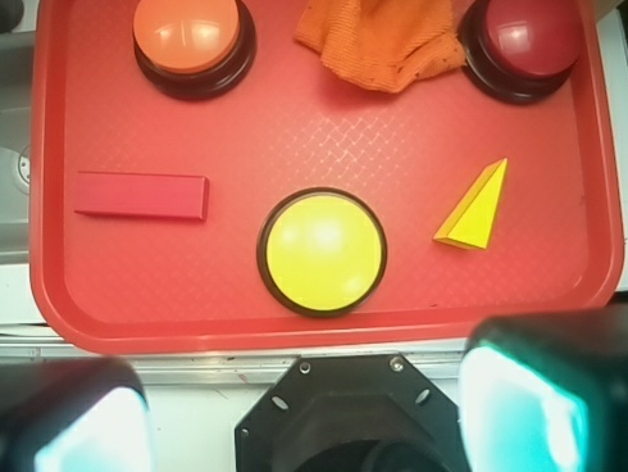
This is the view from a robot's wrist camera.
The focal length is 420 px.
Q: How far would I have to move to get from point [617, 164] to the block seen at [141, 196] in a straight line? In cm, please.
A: 34.5 centimetres
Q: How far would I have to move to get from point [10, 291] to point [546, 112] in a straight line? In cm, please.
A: 40.8 centimetres
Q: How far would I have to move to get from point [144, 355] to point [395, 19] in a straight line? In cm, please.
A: 28.7 centimetres
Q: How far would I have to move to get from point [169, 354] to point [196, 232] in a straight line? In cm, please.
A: 8.4 centimetres
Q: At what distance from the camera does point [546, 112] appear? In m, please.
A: 0.297 metres
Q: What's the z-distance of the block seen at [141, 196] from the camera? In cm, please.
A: 28.1 centimetres
